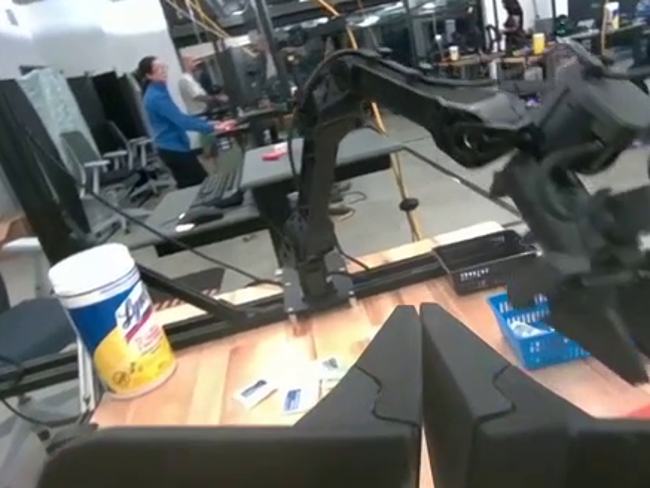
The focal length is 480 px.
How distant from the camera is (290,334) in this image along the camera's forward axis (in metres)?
0.797

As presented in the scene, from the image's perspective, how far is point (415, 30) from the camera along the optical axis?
506.2 cm

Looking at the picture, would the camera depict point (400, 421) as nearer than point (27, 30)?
Yes

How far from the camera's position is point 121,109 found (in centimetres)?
552.0

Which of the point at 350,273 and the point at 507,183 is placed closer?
the point at 507,183

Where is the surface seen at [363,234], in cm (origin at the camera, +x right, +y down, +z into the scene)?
(29.1, -7.0, 349.9)

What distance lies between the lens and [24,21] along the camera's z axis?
5.066 m

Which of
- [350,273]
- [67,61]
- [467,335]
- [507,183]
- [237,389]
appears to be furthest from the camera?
[67,61]

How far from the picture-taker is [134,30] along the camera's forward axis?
5251mm

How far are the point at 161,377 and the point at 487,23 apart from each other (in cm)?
533.4

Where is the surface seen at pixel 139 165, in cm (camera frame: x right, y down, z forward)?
(-204.6, -87.0, 556.7)

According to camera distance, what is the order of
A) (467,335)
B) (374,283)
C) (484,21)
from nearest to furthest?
1. (467,335)
2. (374,283)
3. (484,21)

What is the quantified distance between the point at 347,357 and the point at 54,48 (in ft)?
18.773

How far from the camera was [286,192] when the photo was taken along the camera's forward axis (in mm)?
1297

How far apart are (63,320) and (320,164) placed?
1.587 meters

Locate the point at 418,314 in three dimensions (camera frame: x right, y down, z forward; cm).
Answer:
(1.9, 1.4, 9.6)

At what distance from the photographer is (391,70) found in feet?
1.687

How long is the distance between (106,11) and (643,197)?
592.2cm

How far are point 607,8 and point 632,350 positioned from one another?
465.7 cm

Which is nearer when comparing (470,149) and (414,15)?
(470,149)

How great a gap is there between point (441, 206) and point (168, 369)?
3186 millimetres

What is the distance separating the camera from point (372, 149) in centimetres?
135.0

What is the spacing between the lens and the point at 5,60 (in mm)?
5076
